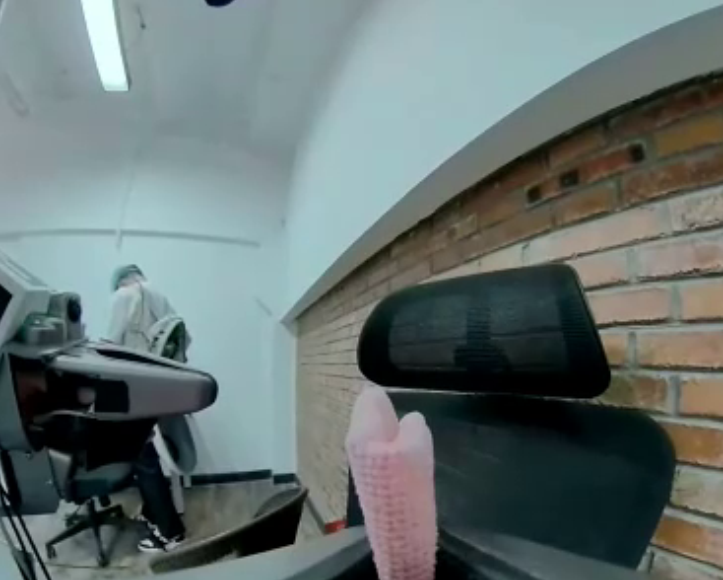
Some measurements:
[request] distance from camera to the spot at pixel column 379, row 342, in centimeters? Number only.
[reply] 47.6
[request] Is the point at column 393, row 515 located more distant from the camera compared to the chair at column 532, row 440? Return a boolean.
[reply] False
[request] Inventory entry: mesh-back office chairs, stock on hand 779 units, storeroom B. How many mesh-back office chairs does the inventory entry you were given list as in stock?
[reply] The entry lists 779 units in stock.
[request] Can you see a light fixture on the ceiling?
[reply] Yes, a bright one.
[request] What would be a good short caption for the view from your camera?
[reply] Office room with chairs and brick wall
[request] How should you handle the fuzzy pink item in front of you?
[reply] Grip it gently, without squeezing hard.
